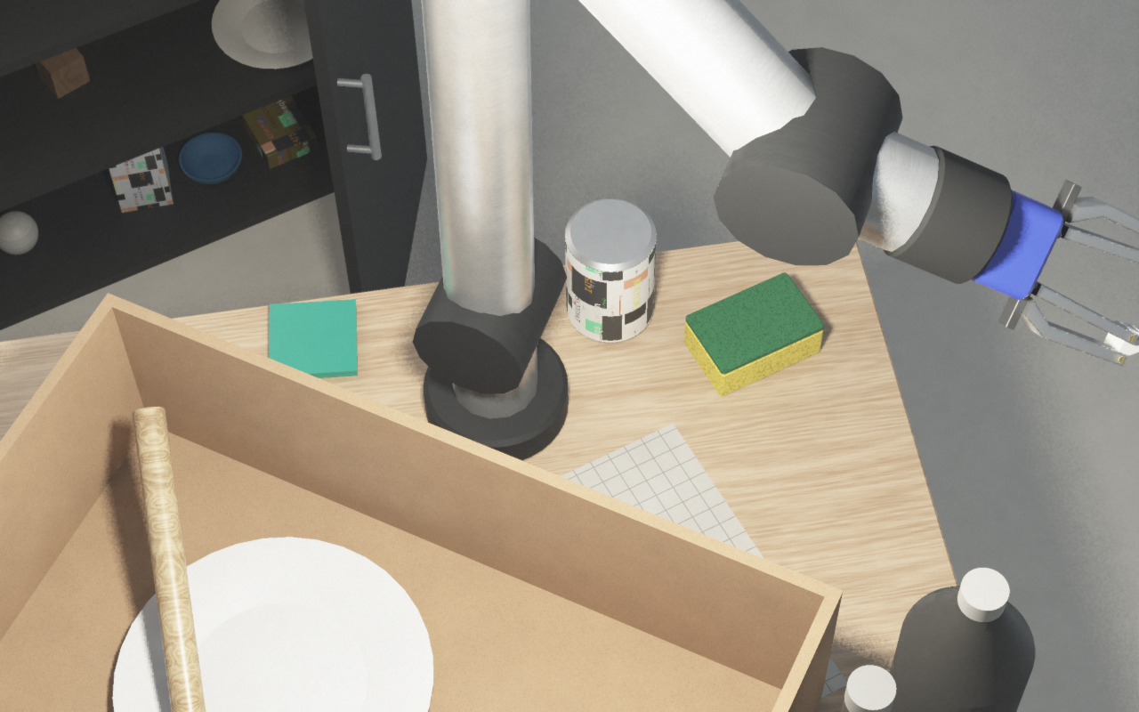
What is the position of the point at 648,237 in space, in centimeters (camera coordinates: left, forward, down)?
(-6.4, 176.8, -9.6)

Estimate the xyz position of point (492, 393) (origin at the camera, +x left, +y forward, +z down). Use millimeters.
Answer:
(61, 1732, 30)

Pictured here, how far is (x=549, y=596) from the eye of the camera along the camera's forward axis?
1707 millimetres

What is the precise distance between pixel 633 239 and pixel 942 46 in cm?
142.3

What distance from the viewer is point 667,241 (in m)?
2.88

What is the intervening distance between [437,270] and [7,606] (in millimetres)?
1244

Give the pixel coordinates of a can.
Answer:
(609, 270)

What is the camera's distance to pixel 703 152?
2.96m

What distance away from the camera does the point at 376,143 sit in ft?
7.59

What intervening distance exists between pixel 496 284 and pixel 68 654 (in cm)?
44.2

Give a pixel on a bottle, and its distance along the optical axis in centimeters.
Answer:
(964, 650), 138.4 centimeters

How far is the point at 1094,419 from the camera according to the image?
8.925 feet

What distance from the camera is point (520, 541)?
5.456ft

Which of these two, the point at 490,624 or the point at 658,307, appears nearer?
the point at 490,624

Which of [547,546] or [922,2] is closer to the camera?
[547,546]

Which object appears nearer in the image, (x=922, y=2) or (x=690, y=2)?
(x=690, y=2)

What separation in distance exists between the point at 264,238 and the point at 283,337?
1.07 m

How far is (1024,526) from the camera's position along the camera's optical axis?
103.81 inches

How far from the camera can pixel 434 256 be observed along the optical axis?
2.87 m
